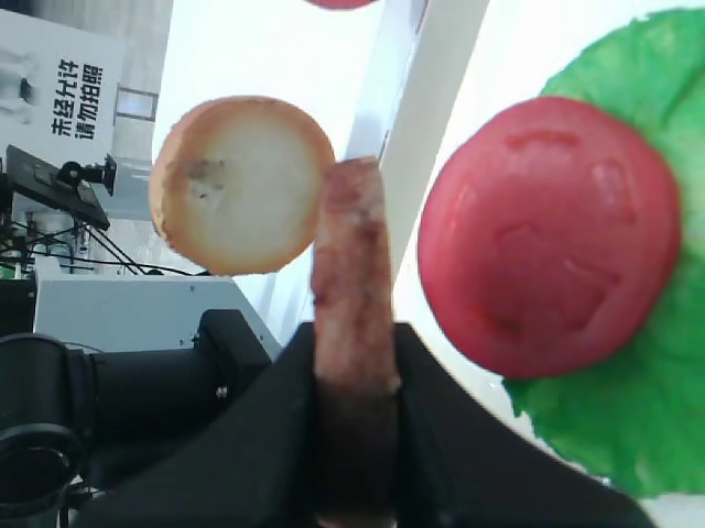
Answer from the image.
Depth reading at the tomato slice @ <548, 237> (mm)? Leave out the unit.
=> 156
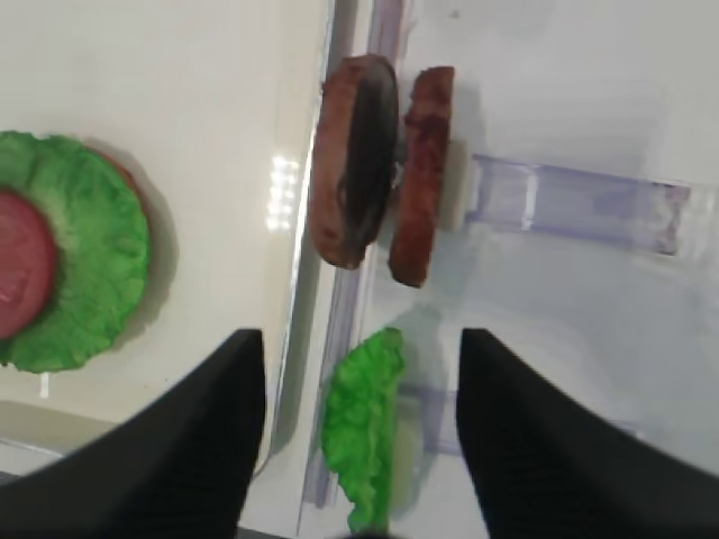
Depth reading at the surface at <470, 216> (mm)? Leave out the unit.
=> 281
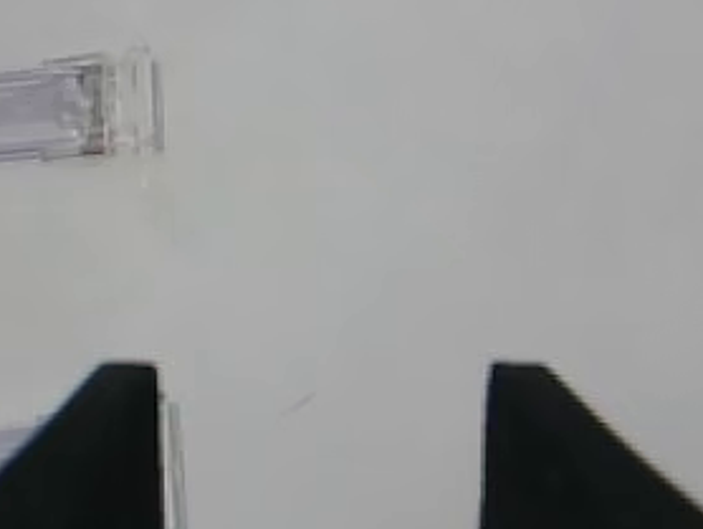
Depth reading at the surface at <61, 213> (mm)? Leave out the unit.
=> 375
